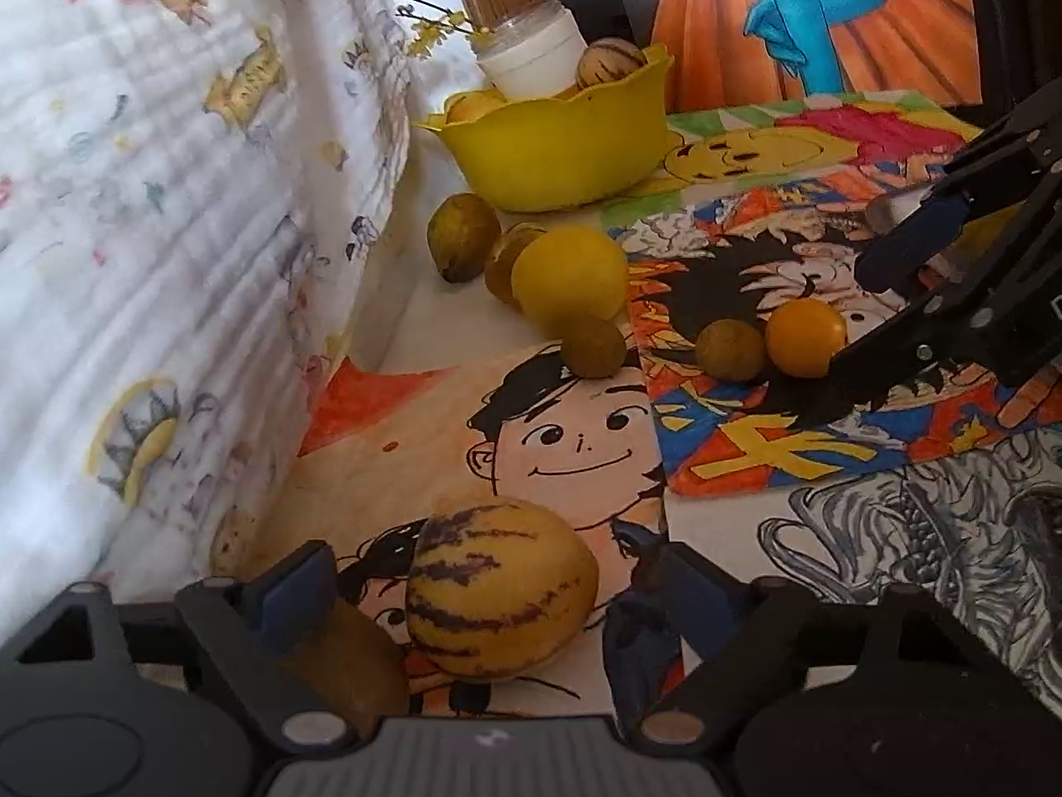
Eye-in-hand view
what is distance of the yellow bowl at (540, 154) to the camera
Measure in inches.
Approximately 16.1 in.
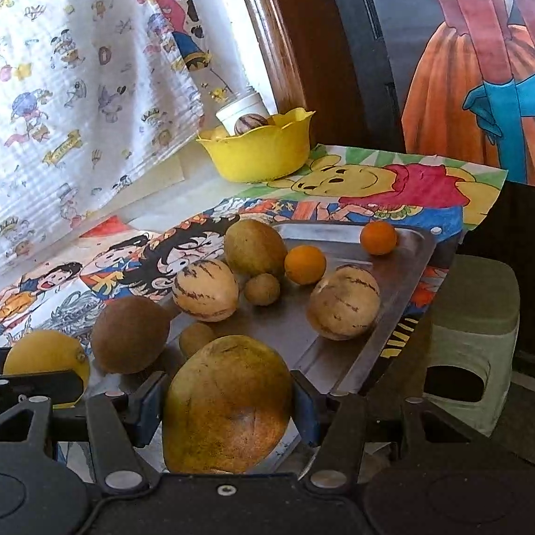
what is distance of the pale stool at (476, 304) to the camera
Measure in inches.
Approximately 21.4 in.
